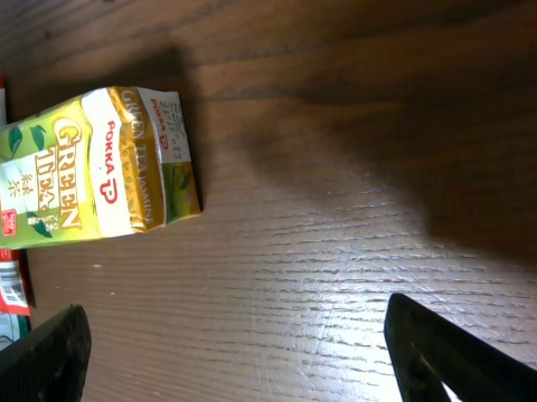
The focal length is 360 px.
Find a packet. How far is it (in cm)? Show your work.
Location: (76, 176)
Endpoints: (60, 103), (84, 239)
Apparent size = √((84 - 60)² + (239 - 103)²) = 138 px
Actual size ≈ 5.5 cm
Depth = focal length · actual size / apparent size = 360 · 5.5 / 138 = 14.3 cm
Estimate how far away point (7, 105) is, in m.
0.222
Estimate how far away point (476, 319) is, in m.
0.113
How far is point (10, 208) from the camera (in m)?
0.172
